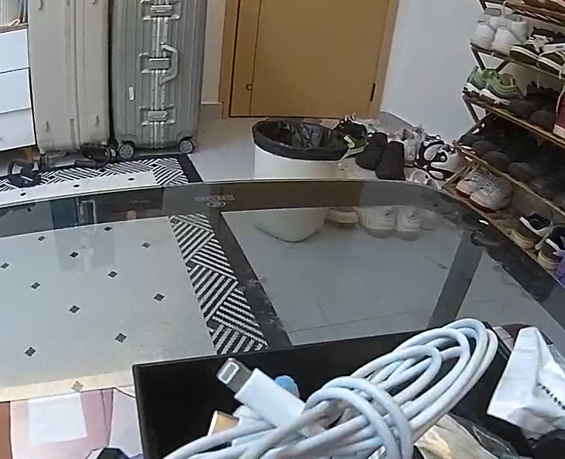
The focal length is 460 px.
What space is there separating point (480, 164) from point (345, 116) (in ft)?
3.529

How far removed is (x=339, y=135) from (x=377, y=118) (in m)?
1.464

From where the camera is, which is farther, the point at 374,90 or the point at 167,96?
the point at 374,90

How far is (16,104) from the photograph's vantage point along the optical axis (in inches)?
57.51

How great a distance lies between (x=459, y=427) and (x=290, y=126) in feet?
3.990

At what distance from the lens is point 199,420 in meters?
0.177

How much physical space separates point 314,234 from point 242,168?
130.5 cm

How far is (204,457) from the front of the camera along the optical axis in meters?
0.087

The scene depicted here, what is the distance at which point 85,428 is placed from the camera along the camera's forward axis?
0.683 feet

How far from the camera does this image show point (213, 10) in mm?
2016

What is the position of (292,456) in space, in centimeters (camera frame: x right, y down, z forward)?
(0.3, 4.9, 9.0)

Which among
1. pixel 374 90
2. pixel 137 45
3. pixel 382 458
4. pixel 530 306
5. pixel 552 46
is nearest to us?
pixel 382 458

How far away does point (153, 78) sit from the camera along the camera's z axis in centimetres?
160.1

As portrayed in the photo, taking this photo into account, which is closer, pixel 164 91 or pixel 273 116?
pixel 164 91

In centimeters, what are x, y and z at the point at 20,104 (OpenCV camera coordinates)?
(-95.3, -52.0, 146.9)

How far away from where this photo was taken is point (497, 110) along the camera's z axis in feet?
5.021

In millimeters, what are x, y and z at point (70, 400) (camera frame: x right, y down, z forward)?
(-120, 91, 223)

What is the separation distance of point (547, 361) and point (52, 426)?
0.786ft

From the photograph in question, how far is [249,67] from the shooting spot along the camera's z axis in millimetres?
2235

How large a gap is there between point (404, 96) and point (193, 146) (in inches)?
49.12

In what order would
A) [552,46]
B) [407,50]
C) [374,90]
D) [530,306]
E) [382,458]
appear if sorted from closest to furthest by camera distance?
[382,458] < [530,306] < [552,46] < [407,50] < [374,90]

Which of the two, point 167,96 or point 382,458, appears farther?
point 167,96

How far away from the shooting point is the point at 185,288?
35.9 centimetres
